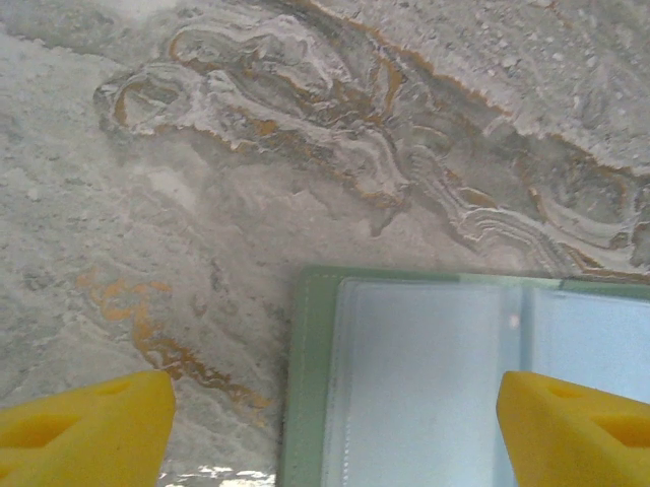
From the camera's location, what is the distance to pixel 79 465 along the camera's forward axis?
0.061 m

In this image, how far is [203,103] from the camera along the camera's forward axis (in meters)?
0.130

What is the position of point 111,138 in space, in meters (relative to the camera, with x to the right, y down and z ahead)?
(-0.069, -0.033, 0.124)

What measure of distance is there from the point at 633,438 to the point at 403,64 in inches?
5.03

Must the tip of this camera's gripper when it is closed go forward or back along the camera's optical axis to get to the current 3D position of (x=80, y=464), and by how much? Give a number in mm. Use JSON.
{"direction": "back", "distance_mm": 32}

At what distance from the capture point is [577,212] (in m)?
0.156

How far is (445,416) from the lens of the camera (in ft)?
0.464

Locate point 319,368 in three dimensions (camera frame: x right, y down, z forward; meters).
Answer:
(-0.004, 0.042, 0.134)

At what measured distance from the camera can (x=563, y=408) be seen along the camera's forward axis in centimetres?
7.0

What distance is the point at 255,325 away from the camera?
0.428 ft

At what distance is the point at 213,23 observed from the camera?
0.432 ft

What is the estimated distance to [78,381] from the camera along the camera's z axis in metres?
0.119

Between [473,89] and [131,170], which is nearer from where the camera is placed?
[131,170]

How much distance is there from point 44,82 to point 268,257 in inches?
3.43

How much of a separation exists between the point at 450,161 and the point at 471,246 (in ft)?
0.105

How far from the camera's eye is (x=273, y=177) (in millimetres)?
134

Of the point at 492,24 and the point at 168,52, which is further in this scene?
the point at 492,24

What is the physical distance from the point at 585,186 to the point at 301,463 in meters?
0.150

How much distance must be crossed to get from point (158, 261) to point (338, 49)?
0.095 m

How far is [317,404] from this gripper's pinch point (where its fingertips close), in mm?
45

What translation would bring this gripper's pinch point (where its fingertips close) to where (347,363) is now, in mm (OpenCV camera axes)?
(5, 6, 43)

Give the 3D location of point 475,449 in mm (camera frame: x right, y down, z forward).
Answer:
(53, 74, 143)

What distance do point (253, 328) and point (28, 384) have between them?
67 mm

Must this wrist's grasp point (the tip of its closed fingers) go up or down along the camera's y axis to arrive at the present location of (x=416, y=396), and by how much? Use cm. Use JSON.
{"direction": "down", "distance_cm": 1.9}

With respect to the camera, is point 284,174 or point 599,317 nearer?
point 284,174
